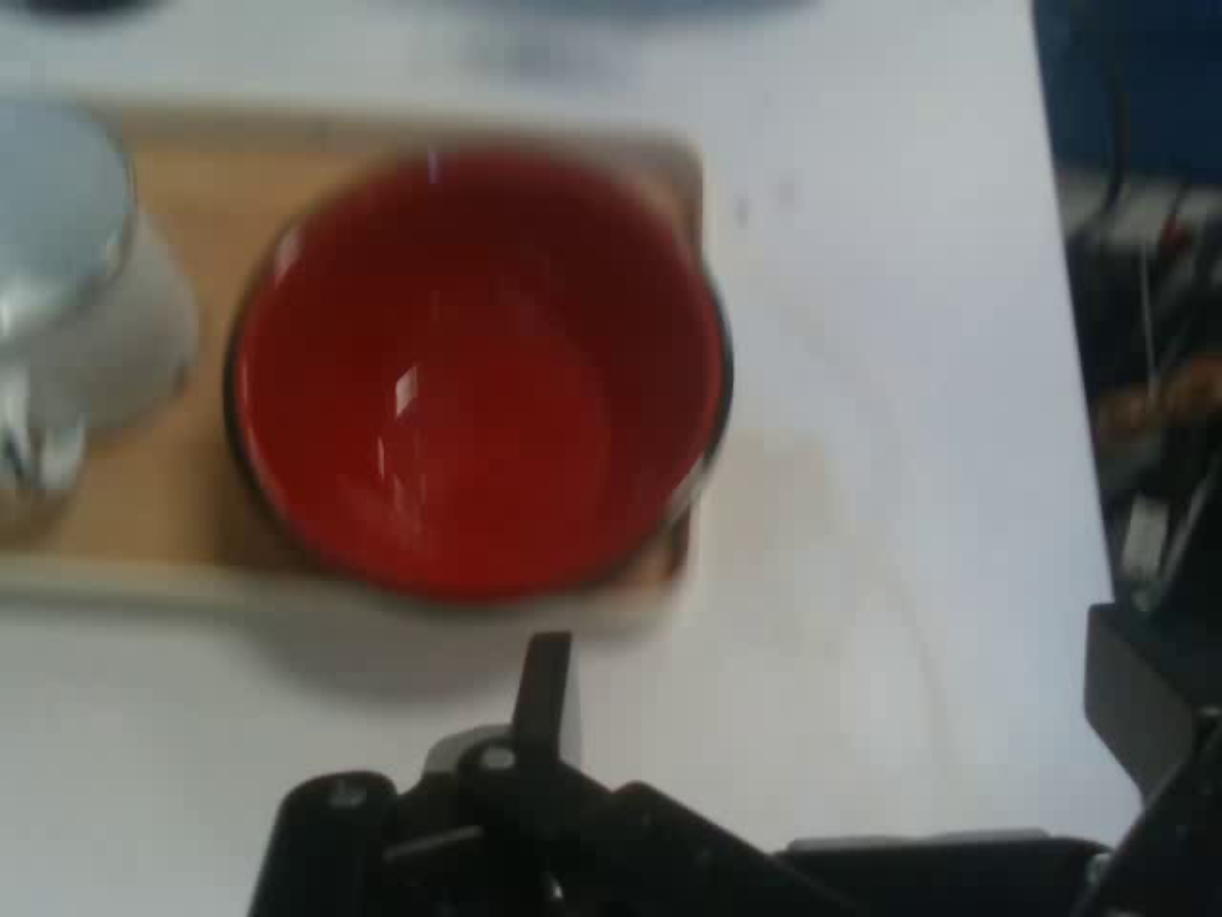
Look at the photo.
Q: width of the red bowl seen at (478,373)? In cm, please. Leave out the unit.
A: 14.9
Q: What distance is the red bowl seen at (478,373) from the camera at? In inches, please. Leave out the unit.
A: 15.4
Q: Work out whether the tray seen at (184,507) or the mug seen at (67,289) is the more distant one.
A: tray
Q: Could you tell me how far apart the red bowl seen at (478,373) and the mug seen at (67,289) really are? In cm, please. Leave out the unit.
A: 12.7
